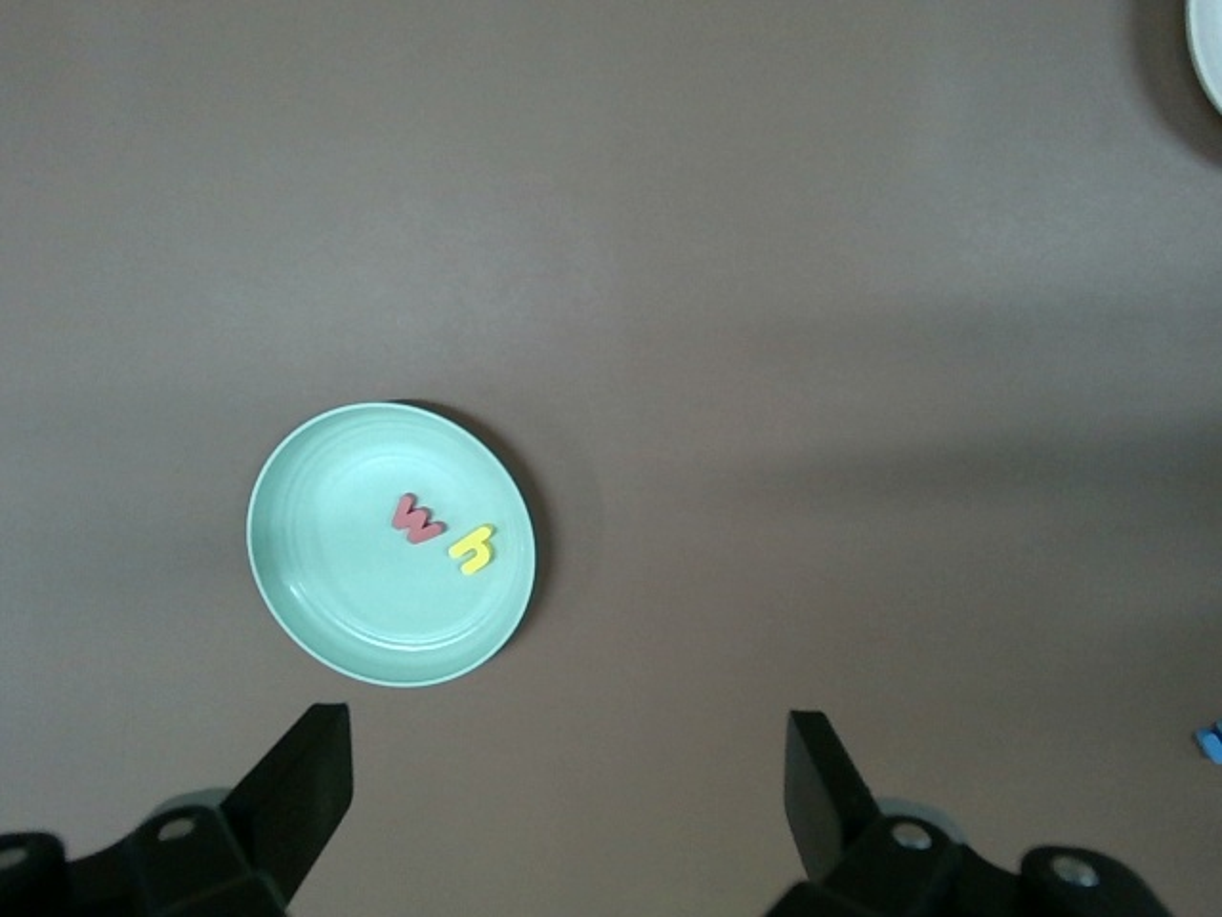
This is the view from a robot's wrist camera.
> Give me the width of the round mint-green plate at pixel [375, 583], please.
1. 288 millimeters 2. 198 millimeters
2
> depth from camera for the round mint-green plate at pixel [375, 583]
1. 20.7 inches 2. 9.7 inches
1
